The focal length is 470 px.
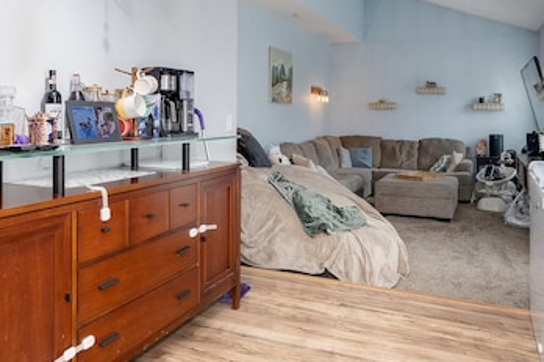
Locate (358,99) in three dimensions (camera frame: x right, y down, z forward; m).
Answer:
(1.53, -1.46, 8.13)

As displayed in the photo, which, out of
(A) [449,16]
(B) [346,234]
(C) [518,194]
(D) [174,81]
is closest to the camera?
(D) [174,81]

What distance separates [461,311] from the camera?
8.64ft

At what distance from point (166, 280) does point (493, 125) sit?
6598mm

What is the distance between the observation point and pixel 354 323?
2541 mm

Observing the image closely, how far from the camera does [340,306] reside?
2.75m

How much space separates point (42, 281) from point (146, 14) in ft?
5.23

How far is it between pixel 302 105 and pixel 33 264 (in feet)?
19.0

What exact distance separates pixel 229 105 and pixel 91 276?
1933 mm

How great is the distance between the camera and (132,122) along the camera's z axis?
2263 millimetres

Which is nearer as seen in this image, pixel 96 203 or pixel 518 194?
pixel 96 203

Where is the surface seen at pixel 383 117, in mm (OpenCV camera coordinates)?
(1934, -1105, 7986)

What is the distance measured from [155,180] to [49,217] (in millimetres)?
523

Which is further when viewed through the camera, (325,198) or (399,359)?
(325,198)

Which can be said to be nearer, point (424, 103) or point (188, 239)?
point (188, 239)

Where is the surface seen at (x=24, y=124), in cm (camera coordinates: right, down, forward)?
(-93, -22, 184)

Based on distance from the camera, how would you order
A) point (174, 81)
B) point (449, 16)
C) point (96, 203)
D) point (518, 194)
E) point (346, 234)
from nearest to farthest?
point (96, 203), point (174, 81), point (346, 234), point (518, 194), point (449, 16)

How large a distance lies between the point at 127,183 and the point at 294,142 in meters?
4.75

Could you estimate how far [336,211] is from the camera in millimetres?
3746

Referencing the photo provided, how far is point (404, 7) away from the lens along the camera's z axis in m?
7.60

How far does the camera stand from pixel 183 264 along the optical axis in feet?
7.38

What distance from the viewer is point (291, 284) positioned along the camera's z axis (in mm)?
3093

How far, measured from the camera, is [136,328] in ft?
6.53
